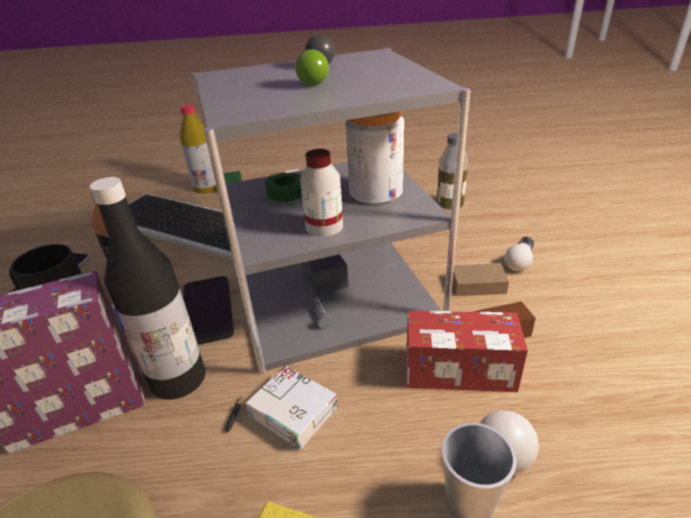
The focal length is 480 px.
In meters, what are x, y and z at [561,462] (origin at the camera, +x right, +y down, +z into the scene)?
(0.244, 0.229, 0.544)

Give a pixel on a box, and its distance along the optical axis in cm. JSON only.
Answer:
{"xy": [465, 350], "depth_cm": 59.0}

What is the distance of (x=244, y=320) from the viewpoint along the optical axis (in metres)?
0.766

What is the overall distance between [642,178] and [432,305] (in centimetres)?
67.9

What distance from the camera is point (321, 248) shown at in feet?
1.956

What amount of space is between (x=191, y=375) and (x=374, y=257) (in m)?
0.377

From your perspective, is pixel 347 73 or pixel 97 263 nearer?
pixel 347 73

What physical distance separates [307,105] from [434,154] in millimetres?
790

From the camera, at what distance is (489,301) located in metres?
0.773

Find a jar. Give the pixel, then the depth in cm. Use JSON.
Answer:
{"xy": [375, 157], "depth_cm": 63.2}

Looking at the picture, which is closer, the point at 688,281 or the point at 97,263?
the point at 688,281

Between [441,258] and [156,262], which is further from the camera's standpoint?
[441,258]

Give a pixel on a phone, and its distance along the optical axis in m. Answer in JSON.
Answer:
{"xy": [209, 309], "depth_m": 0.781}

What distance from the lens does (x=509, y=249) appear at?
822mm

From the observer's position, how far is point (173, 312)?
582 millimetres

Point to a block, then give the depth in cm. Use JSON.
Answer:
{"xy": [326, 274], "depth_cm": 76.9}

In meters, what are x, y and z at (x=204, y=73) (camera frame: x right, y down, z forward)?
(-0.192, -0.252, 0.655)

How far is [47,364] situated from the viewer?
54.9cm

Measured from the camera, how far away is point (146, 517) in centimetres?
50.2

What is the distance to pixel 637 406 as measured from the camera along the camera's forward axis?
598 mm

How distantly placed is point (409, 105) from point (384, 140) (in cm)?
9.7
